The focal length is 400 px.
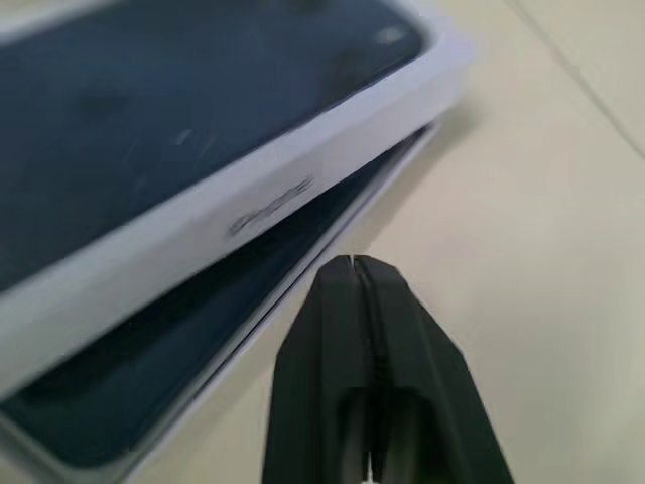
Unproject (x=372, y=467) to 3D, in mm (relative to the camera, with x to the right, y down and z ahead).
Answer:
(9, 38, 67)

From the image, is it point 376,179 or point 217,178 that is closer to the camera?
point 217,178

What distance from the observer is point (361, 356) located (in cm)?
6.2

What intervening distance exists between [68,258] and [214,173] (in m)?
0.037

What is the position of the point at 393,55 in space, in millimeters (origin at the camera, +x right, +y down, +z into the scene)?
(23, -57, 121)

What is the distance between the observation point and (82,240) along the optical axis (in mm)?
88

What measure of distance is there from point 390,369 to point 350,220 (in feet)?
0.280

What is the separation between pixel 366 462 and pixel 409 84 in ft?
0.328

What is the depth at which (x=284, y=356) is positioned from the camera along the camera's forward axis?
0.217ft

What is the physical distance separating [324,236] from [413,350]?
72 millimetres

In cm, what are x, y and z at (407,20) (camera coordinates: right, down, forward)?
(3.0, -7.3, 12.9)

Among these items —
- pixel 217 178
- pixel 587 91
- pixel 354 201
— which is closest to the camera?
pixel 217 178

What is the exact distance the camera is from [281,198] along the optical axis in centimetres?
10.8

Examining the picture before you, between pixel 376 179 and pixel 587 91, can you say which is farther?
pixel 587 91

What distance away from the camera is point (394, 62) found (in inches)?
4.72

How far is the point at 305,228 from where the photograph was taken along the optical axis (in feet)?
0.420

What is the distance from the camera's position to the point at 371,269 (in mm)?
84

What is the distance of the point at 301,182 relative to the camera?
10.9 centimetres

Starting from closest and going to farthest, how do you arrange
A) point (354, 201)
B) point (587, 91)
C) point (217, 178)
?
1. point (217, 178)
2. point (354, 201)
3. point (587, 91)

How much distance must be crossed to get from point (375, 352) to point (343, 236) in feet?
0.248

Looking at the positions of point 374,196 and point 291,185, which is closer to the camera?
point 291,185

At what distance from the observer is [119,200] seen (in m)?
0.091
